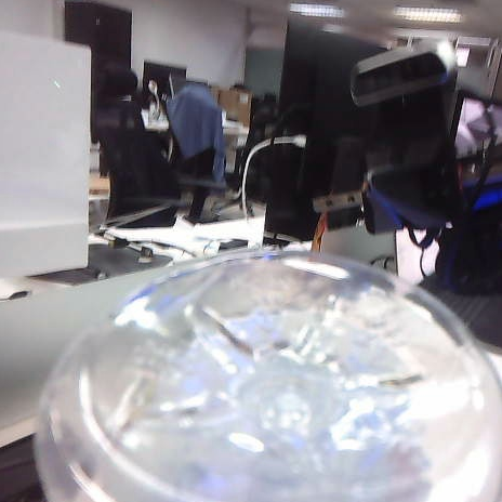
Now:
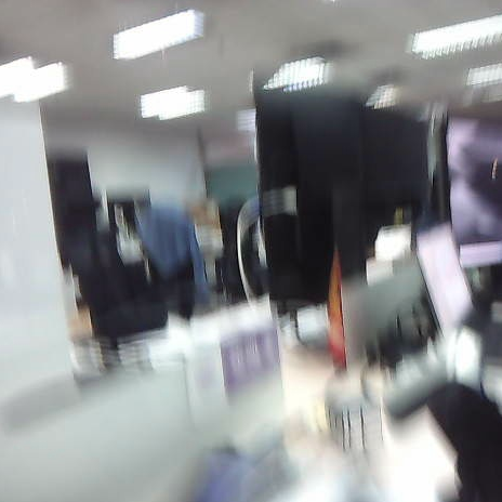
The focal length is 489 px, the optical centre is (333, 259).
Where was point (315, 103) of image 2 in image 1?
[344, 52]
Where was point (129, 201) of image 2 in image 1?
[165, 71]
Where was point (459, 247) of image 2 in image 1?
hidden
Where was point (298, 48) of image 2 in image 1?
out of view
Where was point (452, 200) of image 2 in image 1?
hidden
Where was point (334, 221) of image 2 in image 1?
[335, 169]
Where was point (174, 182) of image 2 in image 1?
[213, 59]
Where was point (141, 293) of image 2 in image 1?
[158, 176]
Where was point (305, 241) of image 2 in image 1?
[305, 181]
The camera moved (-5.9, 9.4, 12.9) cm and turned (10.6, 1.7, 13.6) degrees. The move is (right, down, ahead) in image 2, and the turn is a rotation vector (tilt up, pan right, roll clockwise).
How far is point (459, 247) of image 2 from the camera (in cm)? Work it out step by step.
In image 1: hidden, so can't triangulate
Estimated depth ~ 125.6 cm
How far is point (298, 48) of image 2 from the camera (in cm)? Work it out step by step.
In image 1: out of view, so can't triangulate
Estimated depth ~ 482.1 cm
